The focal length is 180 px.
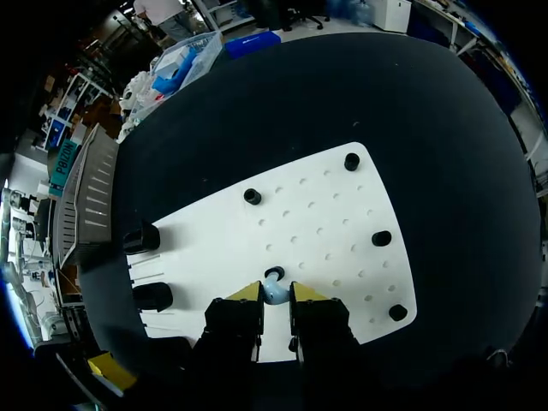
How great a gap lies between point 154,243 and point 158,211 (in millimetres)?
51

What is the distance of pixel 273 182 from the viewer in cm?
14.3

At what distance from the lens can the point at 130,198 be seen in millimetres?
204

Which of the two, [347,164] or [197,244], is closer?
[347,164]

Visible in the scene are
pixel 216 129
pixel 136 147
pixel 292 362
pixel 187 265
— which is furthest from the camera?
pixel 136 147

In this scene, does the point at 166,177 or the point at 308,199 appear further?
the point at 166,177

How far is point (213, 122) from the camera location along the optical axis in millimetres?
182

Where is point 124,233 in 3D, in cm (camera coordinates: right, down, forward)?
(-22.8, 2.7, 19.6)

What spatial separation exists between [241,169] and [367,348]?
196 millimetres

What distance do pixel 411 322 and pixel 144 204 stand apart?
0.322 m

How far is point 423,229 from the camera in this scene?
0.114 meters

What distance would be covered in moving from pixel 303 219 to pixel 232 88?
19.4 cm

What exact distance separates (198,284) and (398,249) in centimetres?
17.1

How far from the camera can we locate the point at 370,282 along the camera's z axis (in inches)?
4.48

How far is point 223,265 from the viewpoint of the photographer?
0.142 meters

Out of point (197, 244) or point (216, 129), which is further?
point (216, 129)

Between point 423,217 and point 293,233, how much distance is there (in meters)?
0.113

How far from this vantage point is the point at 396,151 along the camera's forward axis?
5.11 inches

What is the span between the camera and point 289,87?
0.167 metres

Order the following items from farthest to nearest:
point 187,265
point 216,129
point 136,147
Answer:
point 136,147
point 216,129
point 187,265

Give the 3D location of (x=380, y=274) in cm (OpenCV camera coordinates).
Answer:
(7.6, 4.4, 11.3)

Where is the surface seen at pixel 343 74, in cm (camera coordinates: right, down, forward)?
(7.8, -16.8, 15.6)

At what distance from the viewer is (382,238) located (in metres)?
0.109
